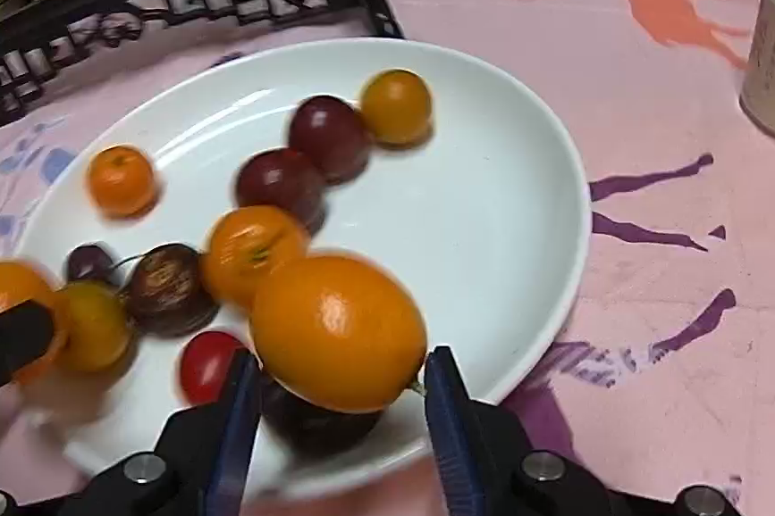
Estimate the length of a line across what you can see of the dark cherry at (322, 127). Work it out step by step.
True size ~ 4.1 cm
Opposite edges: (300, 106), (364, 166)
Size in the image = sqrt((364 - 300)**2 + (166 - 106)**2) = 88 px
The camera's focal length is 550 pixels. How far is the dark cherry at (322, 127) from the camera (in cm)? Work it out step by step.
Depth = focal length * true size / size in the image = 550 * 4.1 / 88 = 25.6 cm
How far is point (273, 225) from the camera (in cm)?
19.9
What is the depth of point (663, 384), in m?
0.17
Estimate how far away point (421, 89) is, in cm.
25.2
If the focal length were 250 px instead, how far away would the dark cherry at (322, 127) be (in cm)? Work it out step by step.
Depth = focal length * true size / size in the image = 250 * 4.1 / 88 = 11.6 cm
